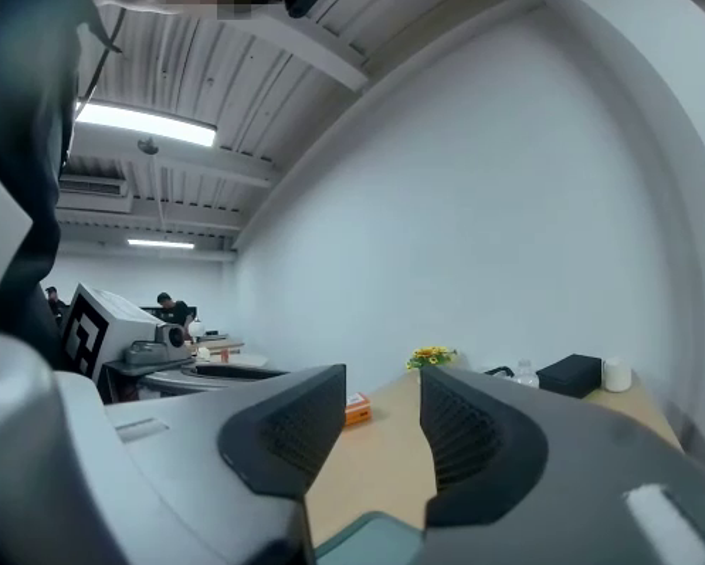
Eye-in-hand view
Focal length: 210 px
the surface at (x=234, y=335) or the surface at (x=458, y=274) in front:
The surface at (x=458, y=274)
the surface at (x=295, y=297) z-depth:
2.04 m
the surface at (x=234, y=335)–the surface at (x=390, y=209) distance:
3.92 m
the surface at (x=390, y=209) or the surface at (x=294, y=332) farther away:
The surface at (x=294, y=332)
